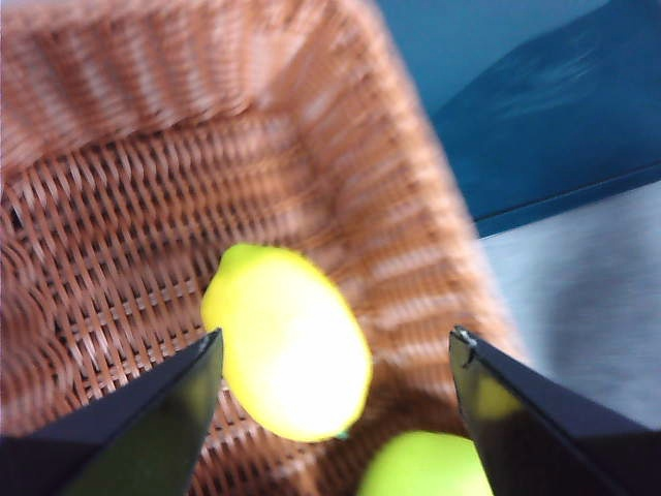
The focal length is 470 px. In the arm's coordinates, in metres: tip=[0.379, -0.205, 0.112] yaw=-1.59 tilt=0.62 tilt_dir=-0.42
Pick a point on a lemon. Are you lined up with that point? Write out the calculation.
Lemon: at (296, 364)
Where the gripper would land if it went straight down: (308, 344)
Offset right in the image ≈ -0.004 m
Offset up in the image ≈ -0.007 m
Image right, in the arm's axes = (cos(yaw), sin(yaw)) = (cos(-1.59), sin(-1.59)) = (-0.019, -1.000)
Image up, in the arm's axes = (-sin(yaw), cos(yaw)) = (1.000, -0.019)
Move = offset right × image right + offset up × image up = -0.004 × (-0.019, -1.000) + (-0.007) × (1.000, -0.019) = (-0.007, 0.004) m
New position = tip + move = (0.379, -0.205) + (-0.007, 0.004) = (0.372, -0.201) m
Distance to move = √((-0.007)² + 0.004²) = 0.008 m
Lined up (within 0.02 m)? 0.008 < 0.02, so yes
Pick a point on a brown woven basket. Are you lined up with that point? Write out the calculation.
Brown woven basket: at (180, 129)
Where the gripper would land if it went straight down: (308, 344)
Offset right in the image ≈ -0.053 m
Offset up in the image ≈ 0.102 m
Image right, in the arm's axes = (cos(yaw), sin(yaw)) = (cos(-1.59), sin(-1.59)) = (-0.019, -1.000)
Image up, in the arm's axes = (-sin(yaw), cos(yaw)) = (1.000, -0.019)
Move = offset right × image right + offset up × image up = -0.053 × (-0.019, -1.000) + 0.102 × (1.000, -0.019) = (0.103, 0.051) m
New position = tip + move = (0.379, -0.205) + (0.103, 0.051) = (0.482, -0.154) m
Distance to move = √(0.103² + 0.051²) = 0.115 m
Lined up (within 0.02 m)? 0.115 ≥ 0.02, so no
